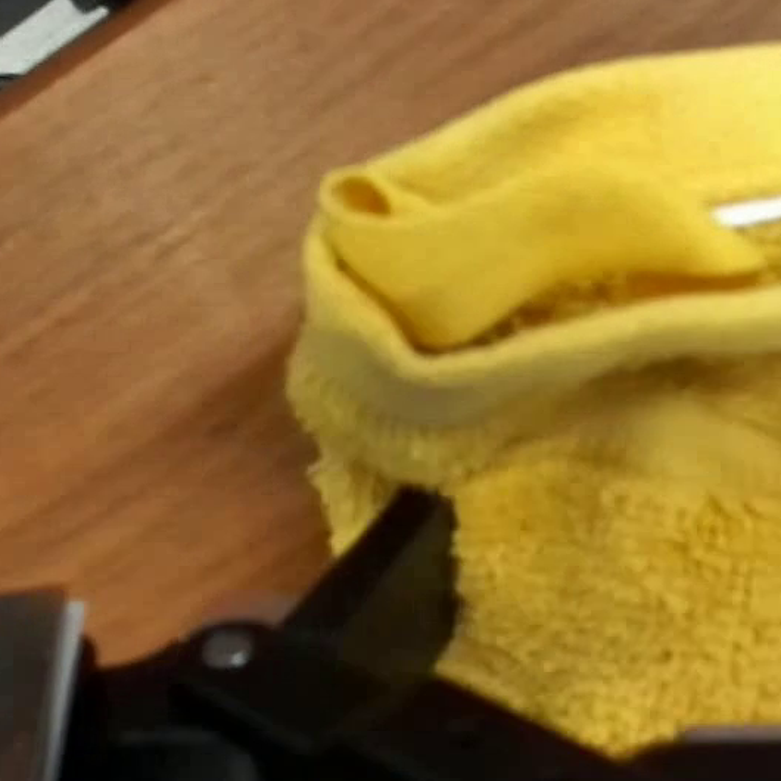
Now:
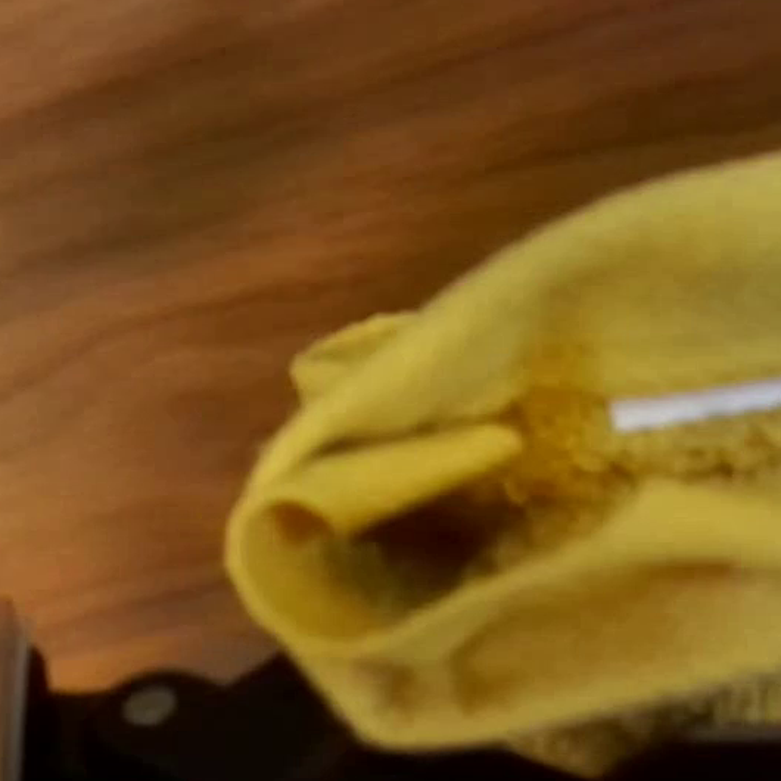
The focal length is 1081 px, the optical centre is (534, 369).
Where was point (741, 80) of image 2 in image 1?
out of view
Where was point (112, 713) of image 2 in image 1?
on the gripper
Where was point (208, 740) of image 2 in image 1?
on the gripper
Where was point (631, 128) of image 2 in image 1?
out of view
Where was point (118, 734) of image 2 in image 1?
on the gripper
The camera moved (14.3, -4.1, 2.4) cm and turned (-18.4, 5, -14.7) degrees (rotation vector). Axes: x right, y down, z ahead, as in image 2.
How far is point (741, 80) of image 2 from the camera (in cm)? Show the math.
Same point in image 1: out of view, so can't triangulate
Depth ≈ 12.0 cm
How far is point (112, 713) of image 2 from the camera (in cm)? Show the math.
Same point in image 1: it moves with the camera, so can't triangulate
Depth ≈ 9.9 cm
